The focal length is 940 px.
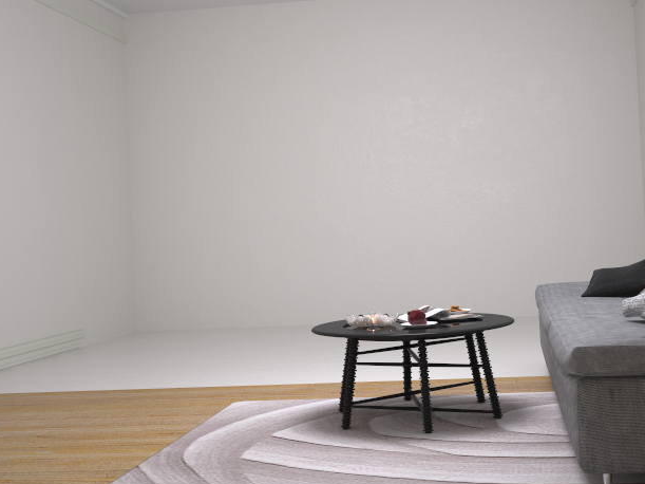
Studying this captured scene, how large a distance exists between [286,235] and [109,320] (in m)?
1.86

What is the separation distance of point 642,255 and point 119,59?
18.0 feet

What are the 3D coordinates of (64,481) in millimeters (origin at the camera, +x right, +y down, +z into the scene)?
(-954, 890, 3616)

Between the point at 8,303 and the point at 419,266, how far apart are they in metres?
3.77

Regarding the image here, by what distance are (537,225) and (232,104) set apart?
3264 millimetres

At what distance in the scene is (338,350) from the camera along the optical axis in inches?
282

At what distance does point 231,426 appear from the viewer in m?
4.39

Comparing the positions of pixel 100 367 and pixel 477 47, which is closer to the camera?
pixel 100 367

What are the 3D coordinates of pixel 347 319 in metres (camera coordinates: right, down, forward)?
(0.12, 0.36, 4.37)

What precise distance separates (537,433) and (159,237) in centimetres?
638

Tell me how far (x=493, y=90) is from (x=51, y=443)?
5.93m

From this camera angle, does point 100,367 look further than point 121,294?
No

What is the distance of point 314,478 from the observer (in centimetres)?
336

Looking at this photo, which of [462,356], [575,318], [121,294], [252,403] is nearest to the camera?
[575,318]

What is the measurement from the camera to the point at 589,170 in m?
8.79

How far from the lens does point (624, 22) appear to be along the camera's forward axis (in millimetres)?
8694

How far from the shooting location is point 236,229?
946 cm

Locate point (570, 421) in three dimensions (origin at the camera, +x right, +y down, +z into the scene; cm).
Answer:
(83, 60, 308)

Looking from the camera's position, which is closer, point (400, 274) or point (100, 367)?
point (100, 367)

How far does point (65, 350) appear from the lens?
8.13 m

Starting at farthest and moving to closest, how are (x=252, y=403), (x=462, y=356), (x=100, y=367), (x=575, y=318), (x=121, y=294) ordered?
(x=121, y=294) → (x=100, y=367) → (x=462, y=356) → (x=252, y=403) → (x=575, y=318)

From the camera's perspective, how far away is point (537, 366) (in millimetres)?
5761

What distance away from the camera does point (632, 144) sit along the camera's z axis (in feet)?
28.6
